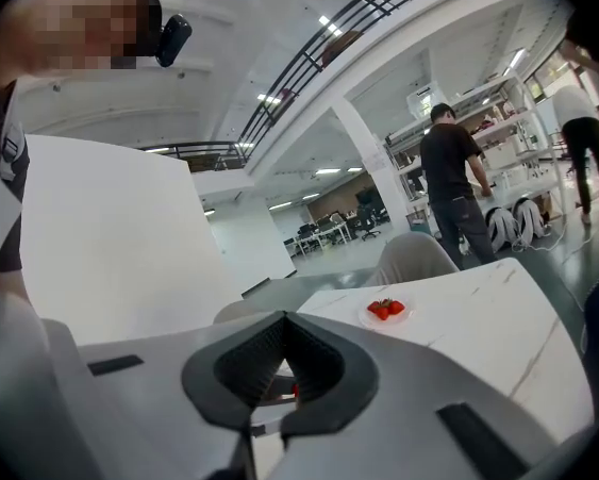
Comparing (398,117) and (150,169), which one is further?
(398,117)

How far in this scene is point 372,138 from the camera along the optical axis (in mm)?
1677

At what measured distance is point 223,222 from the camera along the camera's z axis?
4.101 metres

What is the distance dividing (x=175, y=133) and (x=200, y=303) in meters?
6.337

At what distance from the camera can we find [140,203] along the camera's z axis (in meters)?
0.858

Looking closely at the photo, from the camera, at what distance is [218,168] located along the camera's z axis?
134.73 inches

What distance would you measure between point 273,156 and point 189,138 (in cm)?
459.5

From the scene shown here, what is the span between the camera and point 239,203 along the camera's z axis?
4.494 metres

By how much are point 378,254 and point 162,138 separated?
25.038ft

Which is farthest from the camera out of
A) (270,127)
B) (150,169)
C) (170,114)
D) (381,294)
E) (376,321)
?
(170,114)

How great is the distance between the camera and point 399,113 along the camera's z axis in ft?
9.049

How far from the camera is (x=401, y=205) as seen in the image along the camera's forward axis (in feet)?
5.664

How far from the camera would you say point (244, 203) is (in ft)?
15.081

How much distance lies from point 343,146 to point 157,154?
3.922m

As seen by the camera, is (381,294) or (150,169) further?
(150,169)

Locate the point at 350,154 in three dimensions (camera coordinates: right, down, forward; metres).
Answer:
(1.622, -2.647, 4.584)

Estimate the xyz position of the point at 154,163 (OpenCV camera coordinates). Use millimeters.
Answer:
(-1236, -659, 996)

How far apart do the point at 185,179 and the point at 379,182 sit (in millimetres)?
2090

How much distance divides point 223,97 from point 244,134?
58.31 inches

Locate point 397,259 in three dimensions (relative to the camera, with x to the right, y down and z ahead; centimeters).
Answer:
(47.9, 9.5, 72.5)

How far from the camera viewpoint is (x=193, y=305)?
95.5 cm

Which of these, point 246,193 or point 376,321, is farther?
point 246,193

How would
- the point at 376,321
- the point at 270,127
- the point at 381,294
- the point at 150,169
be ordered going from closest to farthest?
the point at 376,321
the point at 381,294
the point at 150,169
the point at 270,127
